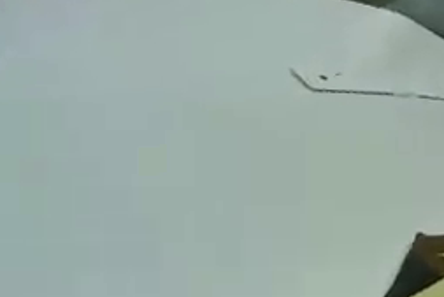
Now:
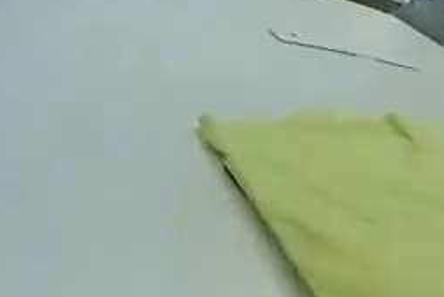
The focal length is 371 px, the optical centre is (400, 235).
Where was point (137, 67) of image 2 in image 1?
[132, 182]
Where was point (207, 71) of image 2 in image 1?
[233, 173]
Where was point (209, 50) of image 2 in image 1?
[225, 126]
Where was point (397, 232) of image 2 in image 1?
out of view
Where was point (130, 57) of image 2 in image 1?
[118, 158]
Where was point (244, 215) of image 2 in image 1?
out of view
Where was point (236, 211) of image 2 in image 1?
out of view
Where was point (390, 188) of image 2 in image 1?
out of view
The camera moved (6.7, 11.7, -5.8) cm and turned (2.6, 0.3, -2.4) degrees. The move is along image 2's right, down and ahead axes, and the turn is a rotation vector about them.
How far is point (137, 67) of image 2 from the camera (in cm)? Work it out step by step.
Same point in image 1: (132, 182)
Lens distortion: too large to triangulate
Estimated depth ≈ 24.1 cm
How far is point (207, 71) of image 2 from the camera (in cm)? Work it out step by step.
Same point in image 1: (233, 173)
Lens distortion: too large to triangulate
Estimated depth ≈ 28.6 cm
